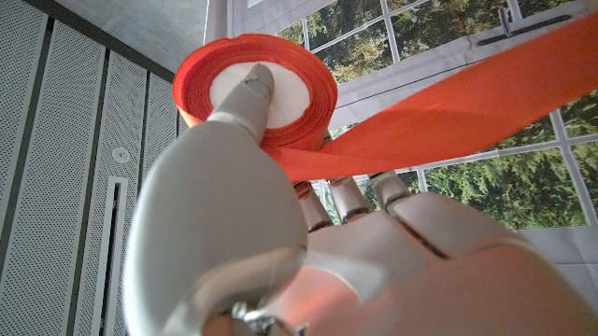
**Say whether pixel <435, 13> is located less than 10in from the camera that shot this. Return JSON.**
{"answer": false}

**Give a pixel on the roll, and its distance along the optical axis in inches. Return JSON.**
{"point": [291, 97], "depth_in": 5}

